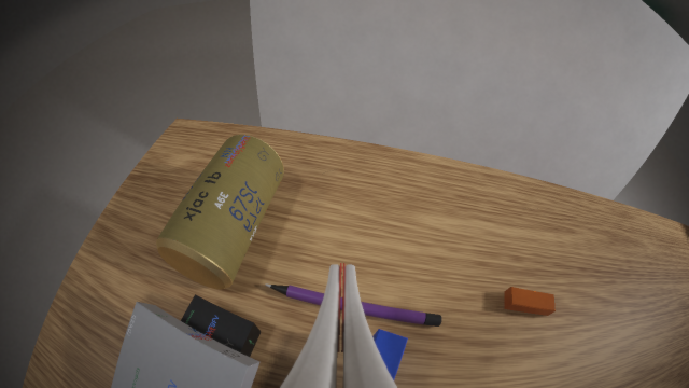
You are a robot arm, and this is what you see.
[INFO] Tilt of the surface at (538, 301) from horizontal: 0°
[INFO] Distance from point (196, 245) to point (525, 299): 267 mm
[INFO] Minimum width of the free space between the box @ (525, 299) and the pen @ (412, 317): 66 mm
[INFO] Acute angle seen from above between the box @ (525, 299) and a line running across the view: 15°
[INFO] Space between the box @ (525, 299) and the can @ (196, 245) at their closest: 224 mm
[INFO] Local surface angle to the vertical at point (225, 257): 26°
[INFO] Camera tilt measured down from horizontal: 49°
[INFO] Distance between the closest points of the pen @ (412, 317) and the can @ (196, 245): 24 mm
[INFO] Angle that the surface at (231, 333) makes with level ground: 0°
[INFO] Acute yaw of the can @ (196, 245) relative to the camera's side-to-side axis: 77°
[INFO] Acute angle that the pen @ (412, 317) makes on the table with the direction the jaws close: 11°
